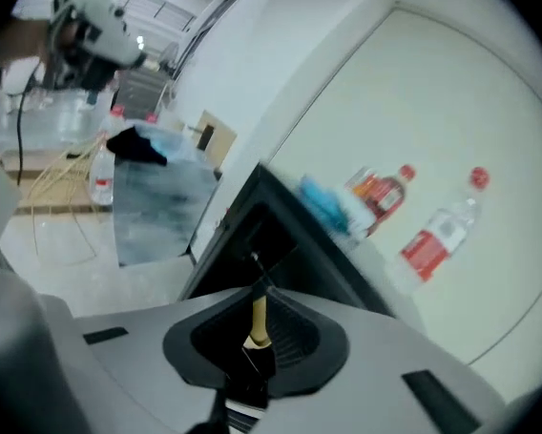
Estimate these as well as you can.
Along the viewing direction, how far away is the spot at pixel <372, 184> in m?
0.255 metres

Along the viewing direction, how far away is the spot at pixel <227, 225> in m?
0.211 metres

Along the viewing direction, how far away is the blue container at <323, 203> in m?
0.193 metres

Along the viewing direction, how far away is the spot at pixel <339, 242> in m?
0.117 metres

